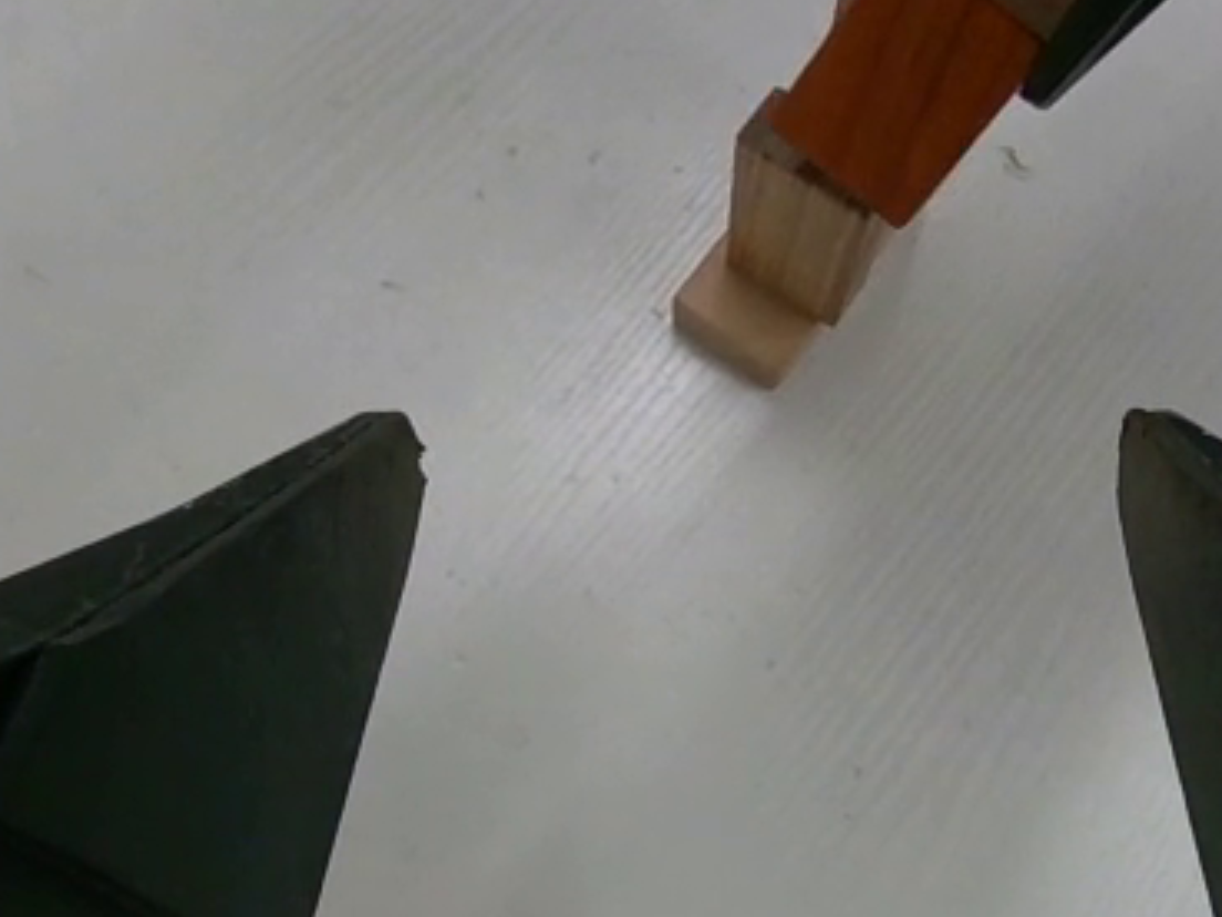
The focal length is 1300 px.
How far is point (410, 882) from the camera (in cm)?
25.6
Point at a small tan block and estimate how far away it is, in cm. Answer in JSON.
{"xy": [728, 313], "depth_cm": 29.1}
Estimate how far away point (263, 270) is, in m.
0.299
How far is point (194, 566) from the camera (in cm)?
9.8
